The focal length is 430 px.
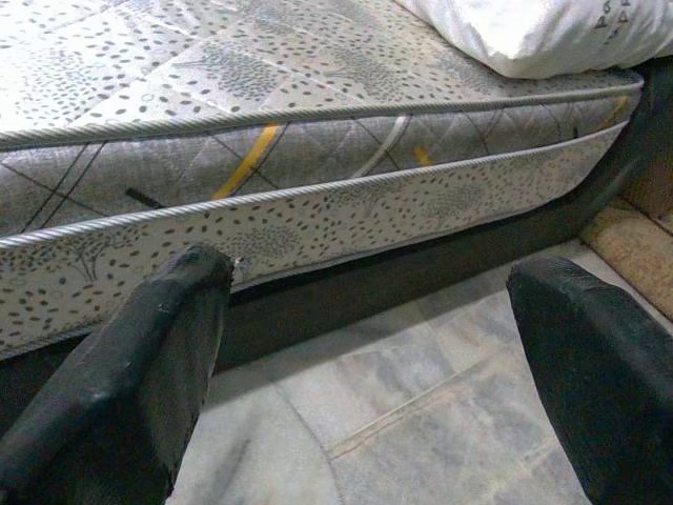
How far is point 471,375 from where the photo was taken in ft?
2.569

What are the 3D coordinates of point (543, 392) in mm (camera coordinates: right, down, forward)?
(42, 30, 87)

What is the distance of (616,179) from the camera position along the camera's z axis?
35.17 inches

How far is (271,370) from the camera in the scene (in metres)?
0.693

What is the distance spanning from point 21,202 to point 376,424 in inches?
22.57

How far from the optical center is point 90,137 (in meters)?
0.313

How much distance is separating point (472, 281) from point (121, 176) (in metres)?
0.763

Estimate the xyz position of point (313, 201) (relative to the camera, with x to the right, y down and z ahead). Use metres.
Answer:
(-0.027, -0.048, 0.444)

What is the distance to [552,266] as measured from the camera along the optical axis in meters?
0.088

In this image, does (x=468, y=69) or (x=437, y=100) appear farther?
(x=468, y=69)

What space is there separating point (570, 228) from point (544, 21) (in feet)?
2.058

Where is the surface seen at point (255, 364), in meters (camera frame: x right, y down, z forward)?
(-0.139, 0.192, 0.692)

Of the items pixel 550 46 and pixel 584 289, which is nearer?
pixel 584 289

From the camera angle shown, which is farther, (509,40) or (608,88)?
(608,88)

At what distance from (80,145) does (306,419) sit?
1.672ft

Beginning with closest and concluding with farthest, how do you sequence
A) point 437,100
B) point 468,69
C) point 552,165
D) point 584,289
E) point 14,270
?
point 584,289 < point 14,270 < point 437,100 < point 468,69 < point 552,165

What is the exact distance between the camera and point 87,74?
1.177ft

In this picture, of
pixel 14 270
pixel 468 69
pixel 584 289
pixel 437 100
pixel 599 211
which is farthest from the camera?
pixel 599 211

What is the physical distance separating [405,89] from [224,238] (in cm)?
26.4

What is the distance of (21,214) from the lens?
0.999ft

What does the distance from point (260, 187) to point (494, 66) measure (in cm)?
35.4

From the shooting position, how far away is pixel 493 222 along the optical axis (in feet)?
2.501

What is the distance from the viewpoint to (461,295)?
894 millimetres
